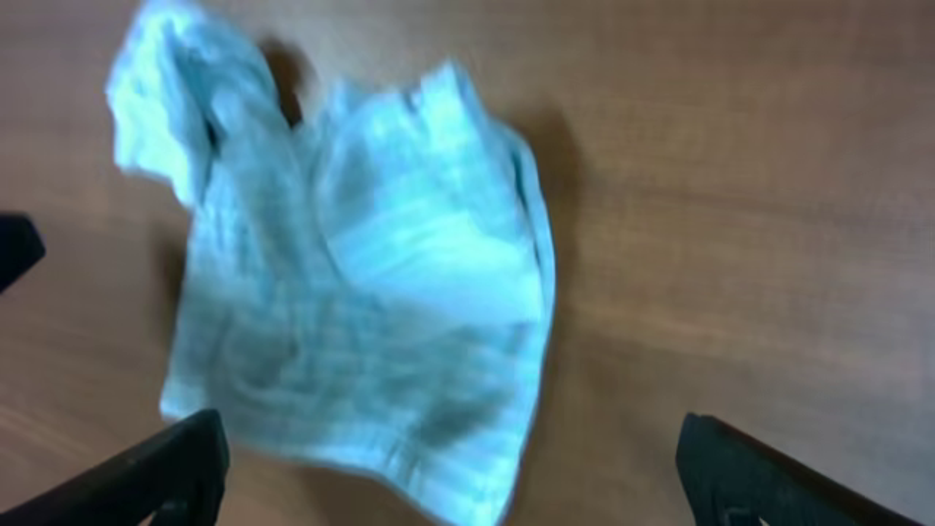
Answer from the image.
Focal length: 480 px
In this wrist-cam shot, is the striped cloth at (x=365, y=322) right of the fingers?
Nope

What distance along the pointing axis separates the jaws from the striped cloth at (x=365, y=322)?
That'd be 10 centimeters.

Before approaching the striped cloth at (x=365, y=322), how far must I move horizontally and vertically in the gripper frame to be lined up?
The gripper should go 4 centimeters to the left and 4 centimeters down.

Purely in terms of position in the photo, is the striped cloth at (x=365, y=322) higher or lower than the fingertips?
The striped cloth at (x=365, y=322) is higher in the photo.

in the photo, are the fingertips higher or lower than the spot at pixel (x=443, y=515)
The fingertips are higher in the photo.

